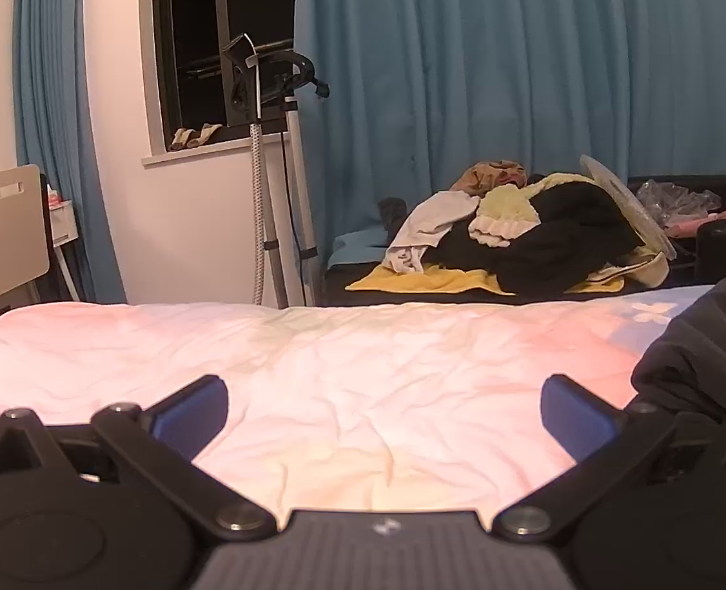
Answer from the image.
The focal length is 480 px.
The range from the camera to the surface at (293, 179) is 1.279 m.
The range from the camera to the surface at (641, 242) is 1.019 m.
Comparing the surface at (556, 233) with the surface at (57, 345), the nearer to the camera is the surface at (57, 345).
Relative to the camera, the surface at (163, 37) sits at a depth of 1.633 m.
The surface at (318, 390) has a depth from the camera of 0.449 m.
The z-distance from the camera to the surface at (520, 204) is 1.077 m.
